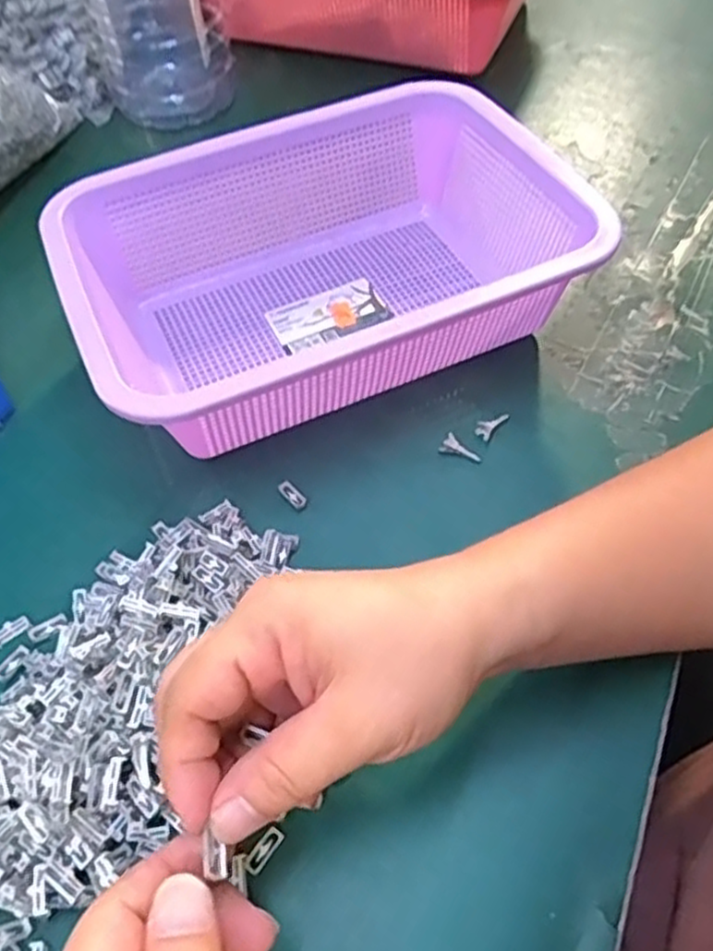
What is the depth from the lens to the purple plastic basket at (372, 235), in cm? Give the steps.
Edges: (76, 348), (570, 165)
Actual size across the line of sight: about 29.3 cm
Size in pixels = sqrt((570 - 76)^2 + (348 - 165)^2) = 527 px
Focal length: about 730 px
Distance = focal length * actual size / size in pixels = 730 * 29.3 / 527 = 40.6 cm
